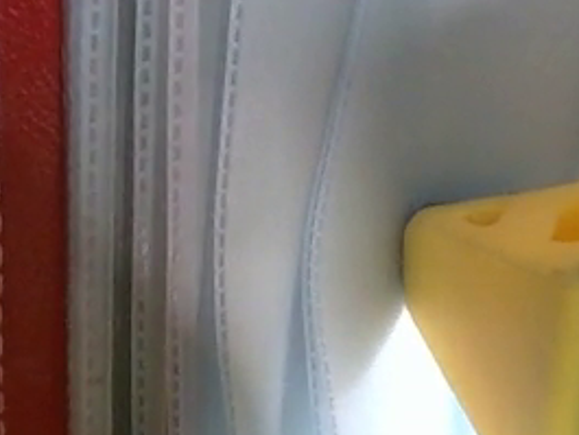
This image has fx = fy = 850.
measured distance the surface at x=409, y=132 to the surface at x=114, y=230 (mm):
41
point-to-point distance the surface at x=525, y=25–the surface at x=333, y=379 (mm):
52
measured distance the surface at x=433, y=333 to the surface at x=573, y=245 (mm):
27
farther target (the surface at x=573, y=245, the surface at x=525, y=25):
surface at x=525, y=25
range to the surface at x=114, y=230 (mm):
85
